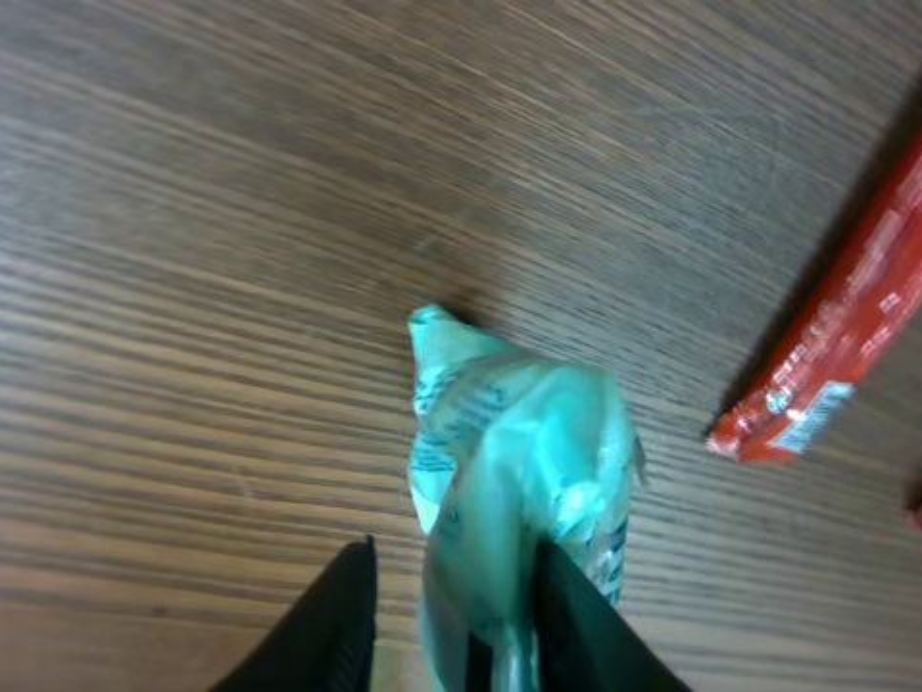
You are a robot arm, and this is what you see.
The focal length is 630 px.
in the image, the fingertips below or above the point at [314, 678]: Above
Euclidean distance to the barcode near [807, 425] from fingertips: 14.9 cm
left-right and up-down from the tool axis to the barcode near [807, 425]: Right: 11.0 cm, down: 3.2 cm
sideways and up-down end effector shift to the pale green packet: Right: 1.0 cm, up: 2.1 cm
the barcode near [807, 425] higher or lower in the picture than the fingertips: Higher
